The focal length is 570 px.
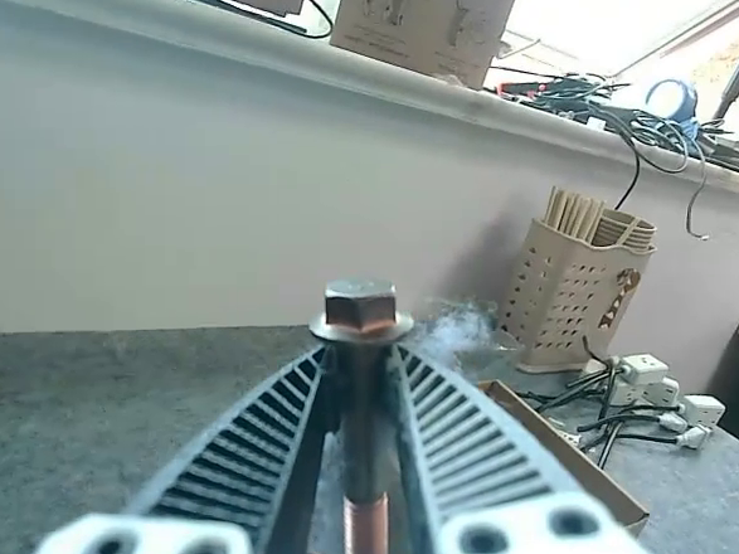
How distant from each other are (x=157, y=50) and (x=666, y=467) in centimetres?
55.5

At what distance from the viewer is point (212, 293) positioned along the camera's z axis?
521 millimetres

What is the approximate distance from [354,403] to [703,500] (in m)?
0.50

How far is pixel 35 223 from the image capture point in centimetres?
42.4

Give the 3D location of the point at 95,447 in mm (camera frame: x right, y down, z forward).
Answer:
(-171, 106, 359)

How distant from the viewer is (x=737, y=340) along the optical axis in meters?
1.11

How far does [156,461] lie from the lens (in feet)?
1.19

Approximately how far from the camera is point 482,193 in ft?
2.08

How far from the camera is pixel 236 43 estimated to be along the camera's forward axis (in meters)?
0.43

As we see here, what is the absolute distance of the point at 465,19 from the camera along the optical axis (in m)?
0.56

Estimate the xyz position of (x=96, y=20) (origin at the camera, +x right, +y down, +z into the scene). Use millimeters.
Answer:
(-182, -171, 379)

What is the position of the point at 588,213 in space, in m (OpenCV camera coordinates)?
(0.244, -0.071, 0.627)

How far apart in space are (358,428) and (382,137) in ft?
1.49

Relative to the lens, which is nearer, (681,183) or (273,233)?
(273,233)

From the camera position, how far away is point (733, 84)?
102.6 centimetres

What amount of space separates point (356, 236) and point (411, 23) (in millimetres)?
211

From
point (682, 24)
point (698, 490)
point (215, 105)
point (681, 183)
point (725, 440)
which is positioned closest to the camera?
point (215, 105)

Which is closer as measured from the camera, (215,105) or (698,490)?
(215,105)

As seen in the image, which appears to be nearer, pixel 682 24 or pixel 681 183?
pixel 681 183

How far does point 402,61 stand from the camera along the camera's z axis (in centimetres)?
55.3

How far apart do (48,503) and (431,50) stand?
489mm

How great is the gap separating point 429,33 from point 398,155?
12.3cm

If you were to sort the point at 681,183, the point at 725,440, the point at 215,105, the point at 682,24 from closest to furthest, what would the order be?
the point at 215,105
the point at 725,440
the point at 681,183
the point at 682,24
